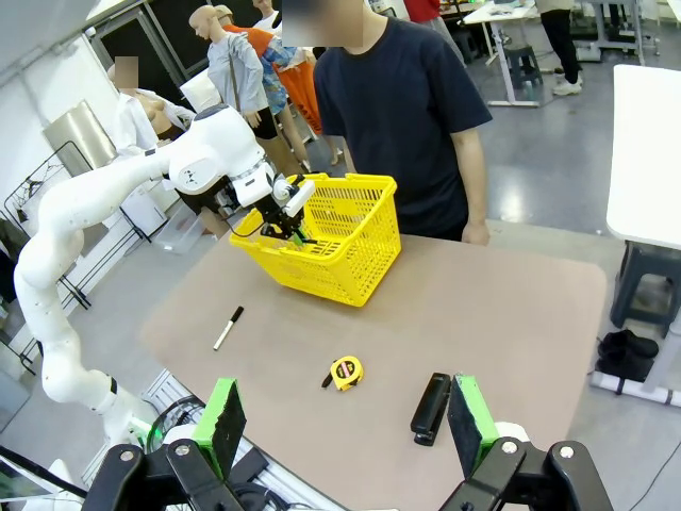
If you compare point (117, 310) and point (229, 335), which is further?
point (117, 310)

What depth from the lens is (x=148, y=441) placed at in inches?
36.34

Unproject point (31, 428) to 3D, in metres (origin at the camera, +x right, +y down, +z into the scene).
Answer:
(-2.832, 1.497, 2.460)

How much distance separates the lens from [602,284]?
62.0 centimetres

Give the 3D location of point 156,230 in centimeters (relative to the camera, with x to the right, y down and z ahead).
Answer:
(-203.3, -37.8, 391.5)

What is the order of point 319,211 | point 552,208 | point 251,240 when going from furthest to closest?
point 552,208 > point 319,211 > point 251,240

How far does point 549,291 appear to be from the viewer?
66.4 cm

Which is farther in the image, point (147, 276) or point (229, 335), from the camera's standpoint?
point (147, 276)

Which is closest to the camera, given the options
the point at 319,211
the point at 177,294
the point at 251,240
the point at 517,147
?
the point at 251,240

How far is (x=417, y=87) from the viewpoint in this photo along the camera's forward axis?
802 millimetres

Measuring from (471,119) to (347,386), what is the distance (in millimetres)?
656

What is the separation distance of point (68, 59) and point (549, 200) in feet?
15.038

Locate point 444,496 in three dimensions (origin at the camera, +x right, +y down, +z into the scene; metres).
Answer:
(0.154, 0.346, 0.489)

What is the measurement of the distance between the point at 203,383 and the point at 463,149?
0.859m

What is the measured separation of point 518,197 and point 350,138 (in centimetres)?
166.7

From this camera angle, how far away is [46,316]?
0.708m

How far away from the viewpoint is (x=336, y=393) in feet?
2.296

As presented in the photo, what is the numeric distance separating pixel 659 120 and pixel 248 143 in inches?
48.96

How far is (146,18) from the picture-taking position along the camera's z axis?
10.859 ft

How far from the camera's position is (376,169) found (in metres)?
1.022

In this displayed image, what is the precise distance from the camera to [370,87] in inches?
33.14

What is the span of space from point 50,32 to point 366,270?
3951 millimetres

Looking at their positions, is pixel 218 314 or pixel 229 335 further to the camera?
pixel 218 314
